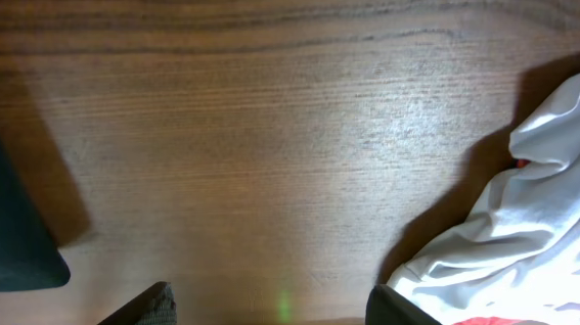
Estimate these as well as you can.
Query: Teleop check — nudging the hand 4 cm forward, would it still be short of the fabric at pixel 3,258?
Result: Yes.
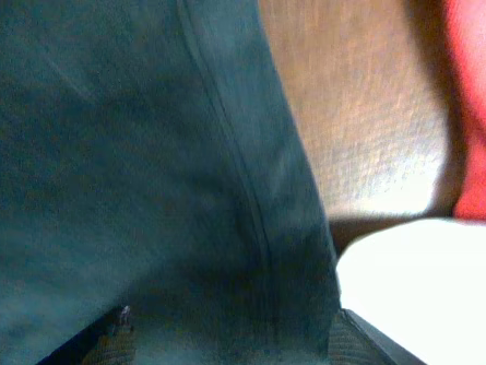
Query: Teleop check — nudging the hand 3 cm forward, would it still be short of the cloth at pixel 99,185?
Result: Yes.
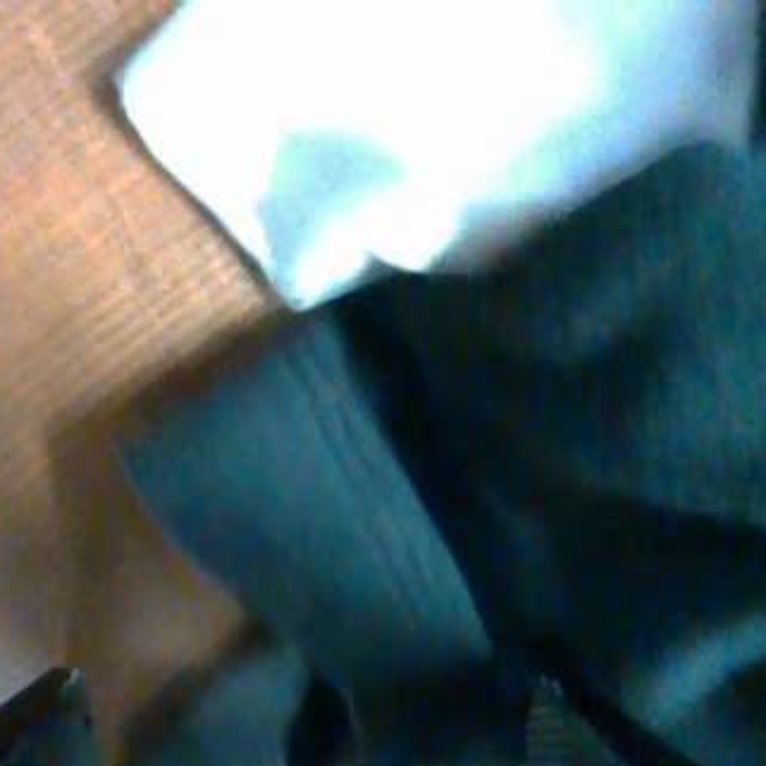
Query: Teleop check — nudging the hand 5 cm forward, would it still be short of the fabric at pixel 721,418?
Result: No.
